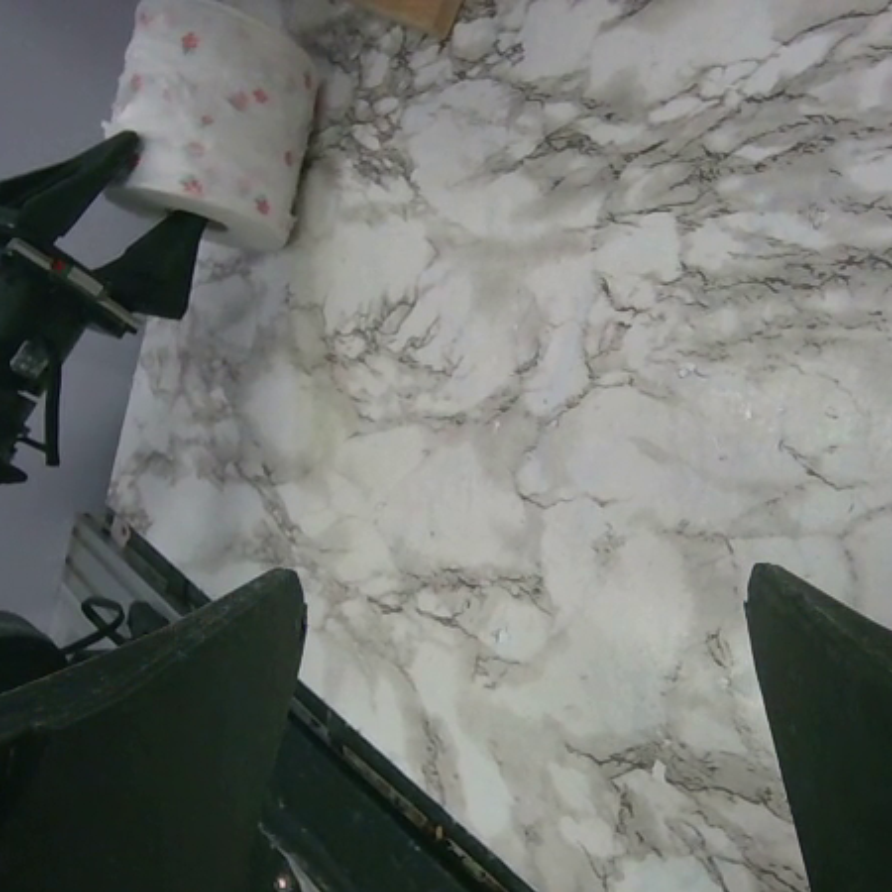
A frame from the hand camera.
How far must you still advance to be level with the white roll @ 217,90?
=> 397 mm
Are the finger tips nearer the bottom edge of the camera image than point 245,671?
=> no
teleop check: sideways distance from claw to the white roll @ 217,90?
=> left by 193 mm
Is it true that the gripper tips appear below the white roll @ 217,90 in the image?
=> yes
